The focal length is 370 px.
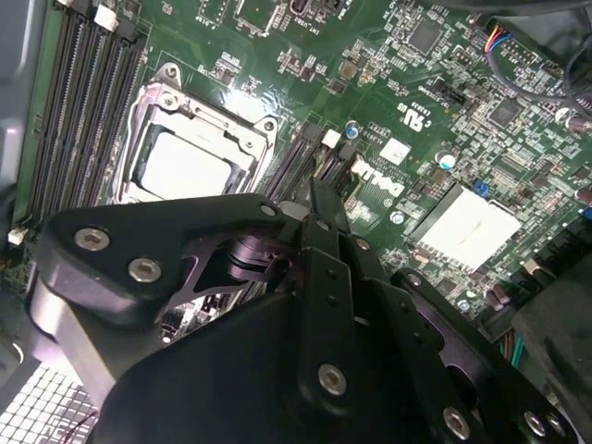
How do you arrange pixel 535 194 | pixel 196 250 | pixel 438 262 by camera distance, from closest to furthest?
1. pixel 196 250
2. pixel 535 194
3. pixel 438 262

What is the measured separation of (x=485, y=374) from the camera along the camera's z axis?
96 mm

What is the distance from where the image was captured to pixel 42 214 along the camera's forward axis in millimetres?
231

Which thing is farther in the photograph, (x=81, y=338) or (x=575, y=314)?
(x=575, y=314)

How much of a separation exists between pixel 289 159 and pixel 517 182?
13.0cm

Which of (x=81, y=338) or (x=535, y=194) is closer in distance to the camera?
(x=81, y=338)

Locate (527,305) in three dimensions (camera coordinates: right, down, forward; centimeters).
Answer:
(14.0, 5.2, 21.8)

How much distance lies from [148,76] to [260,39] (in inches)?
2.37

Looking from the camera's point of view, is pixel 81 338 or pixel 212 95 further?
pixel 212 95

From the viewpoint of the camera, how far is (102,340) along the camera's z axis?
0.07 meters

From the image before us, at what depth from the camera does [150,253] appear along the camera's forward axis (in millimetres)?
77

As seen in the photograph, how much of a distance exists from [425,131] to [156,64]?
0.14 meters

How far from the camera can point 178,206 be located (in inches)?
3.82

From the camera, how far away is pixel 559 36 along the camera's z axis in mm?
168

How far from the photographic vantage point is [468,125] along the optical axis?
7.53 inches

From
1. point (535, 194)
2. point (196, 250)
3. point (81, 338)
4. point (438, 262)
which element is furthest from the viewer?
point (438, 262)

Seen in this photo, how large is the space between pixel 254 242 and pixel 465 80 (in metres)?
0.14

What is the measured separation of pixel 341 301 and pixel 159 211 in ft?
0.16

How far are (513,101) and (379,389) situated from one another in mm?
173

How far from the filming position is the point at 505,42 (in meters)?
0.17

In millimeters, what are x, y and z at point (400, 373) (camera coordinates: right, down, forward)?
(22, 33, 77)

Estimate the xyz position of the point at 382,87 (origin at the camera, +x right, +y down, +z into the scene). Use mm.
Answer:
(44, -66, 184)

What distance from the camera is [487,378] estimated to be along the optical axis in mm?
95
